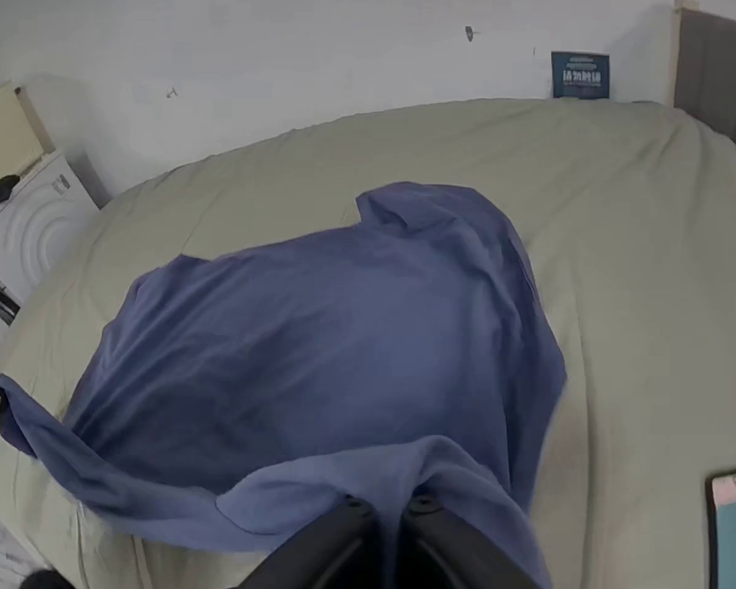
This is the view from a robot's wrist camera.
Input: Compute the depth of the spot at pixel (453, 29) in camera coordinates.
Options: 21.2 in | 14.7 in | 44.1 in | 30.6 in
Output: 30.6 in
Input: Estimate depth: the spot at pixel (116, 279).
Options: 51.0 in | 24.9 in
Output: 24.9 in
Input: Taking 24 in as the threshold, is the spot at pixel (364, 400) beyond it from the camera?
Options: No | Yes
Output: No
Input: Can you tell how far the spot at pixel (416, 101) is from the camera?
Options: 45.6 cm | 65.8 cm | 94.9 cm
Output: 94.9 cm
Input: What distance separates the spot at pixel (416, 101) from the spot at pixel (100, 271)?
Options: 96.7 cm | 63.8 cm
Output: 96.7 cm
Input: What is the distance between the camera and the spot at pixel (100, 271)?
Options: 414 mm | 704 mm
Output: 704 mm
